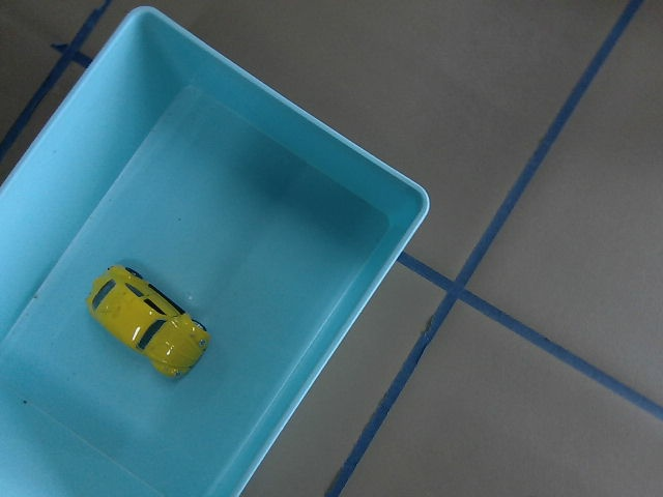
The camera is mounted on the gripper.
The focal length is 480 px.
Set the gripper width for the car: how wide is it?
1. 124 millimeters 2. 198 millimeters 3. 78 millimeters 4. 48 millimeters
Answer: 4.
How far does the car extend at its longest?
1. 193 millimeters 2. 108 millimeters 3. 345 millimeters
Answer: 2.
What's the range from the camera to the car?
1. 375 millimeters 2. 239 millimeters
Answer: 1.
